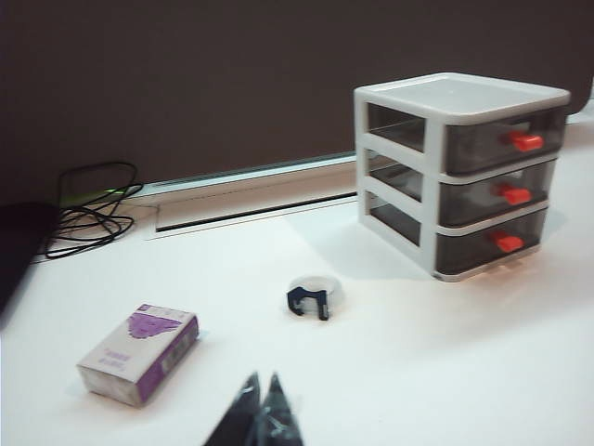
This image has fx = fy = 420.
the spot at pixel x=400, y=58 depth estimate = 65 cm
the spot at pixel x=197, y=225 or the spot at pixel x=329, y=88 in front = The spot at pixel x=197, y=225
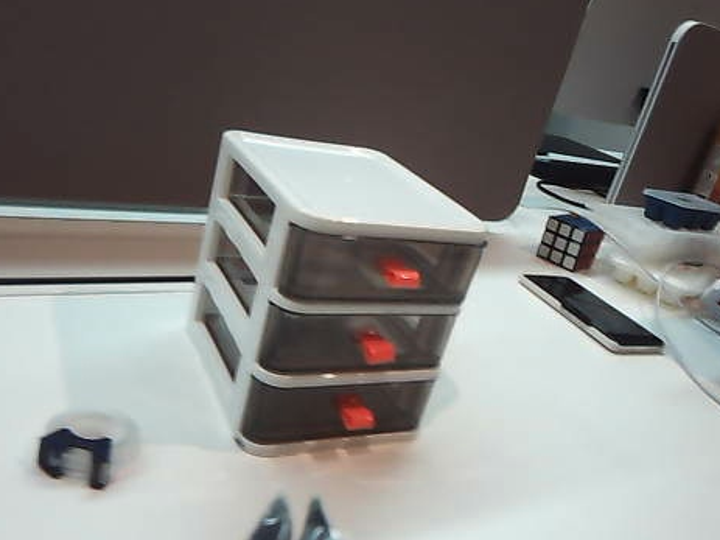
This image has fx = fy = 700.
the spot at pixel x=524, y=461 depth estimate = 50 cm
the spot at pixel x=59, y=189 or the spot at pixel x=338, y=360 in front = The spot at pixel x=338, y=360
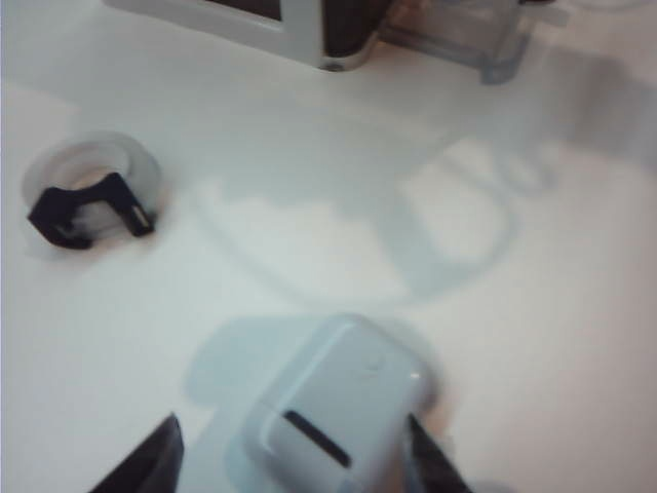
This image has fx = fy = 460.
the spot at pixel x=399, y=256 depth estimate = 18 cm
the spot at pixel x=222, y=392 or the spot at pixel x=196, y=188 in front = The spot at pixel x=222, y=392
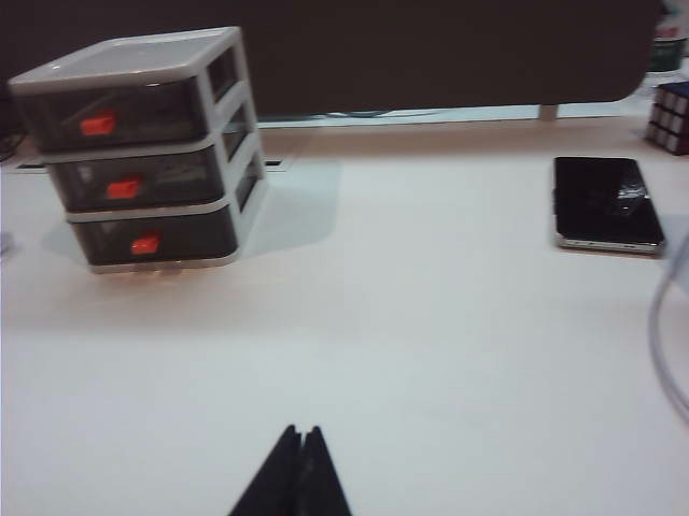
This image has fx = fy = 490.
the spot at pixel x=511, y=285 depth estimate = 35 cm
the spot at pixel x=299, y=246 or the spot at pixel x=502, y=438 in front = The spot at pixel x=502, y=438
